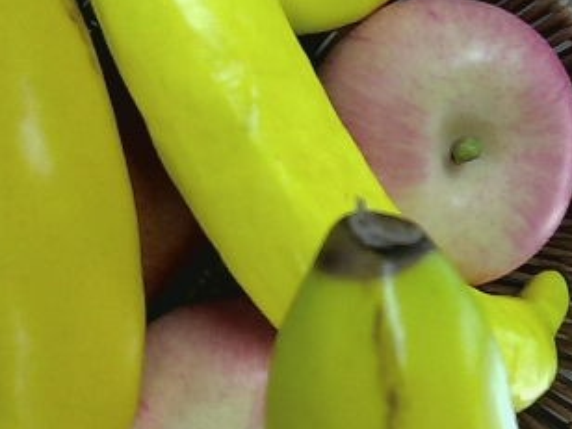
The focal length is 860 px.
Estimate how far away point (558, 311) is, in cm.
26.6
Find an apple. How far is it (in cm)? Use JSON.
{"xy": [455, 99], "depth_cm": 22.2}
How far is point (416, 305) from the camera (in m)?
0.10
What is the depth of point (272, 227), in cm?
19.6
